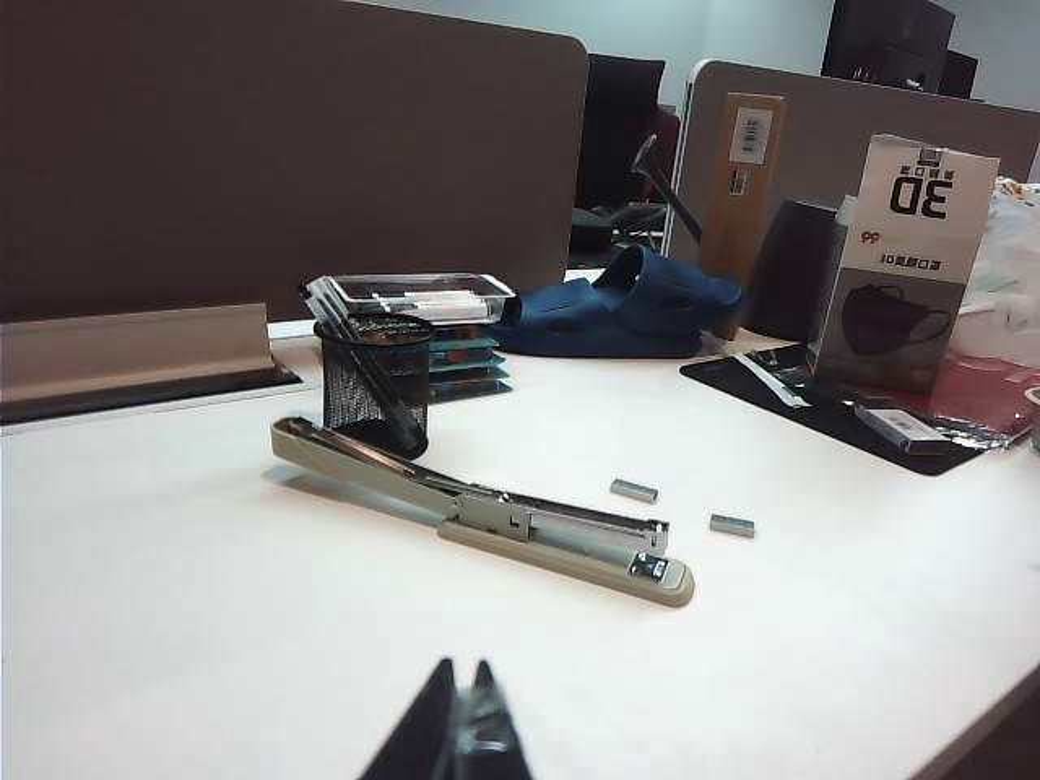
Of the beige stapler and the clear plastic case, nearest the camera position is the beige stapler.
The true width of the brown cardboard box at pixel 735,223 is 0.07 m.
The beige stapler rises 0.04 m from the work surface.
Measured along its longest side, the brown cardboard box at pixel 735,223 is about 0.21 m.
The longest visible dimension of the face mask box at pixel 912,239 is 0.24 m.
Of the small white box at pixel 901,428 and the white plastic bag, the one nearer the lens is the small white box.
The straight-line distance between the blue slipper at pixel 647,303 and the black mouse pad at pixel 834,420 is 0.24 m.
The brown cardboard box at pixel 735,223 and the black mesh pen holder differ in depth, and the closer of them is the black mesh pen holder.
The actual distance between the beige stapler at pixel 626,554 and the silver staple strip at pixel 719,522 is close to 0.10 m.
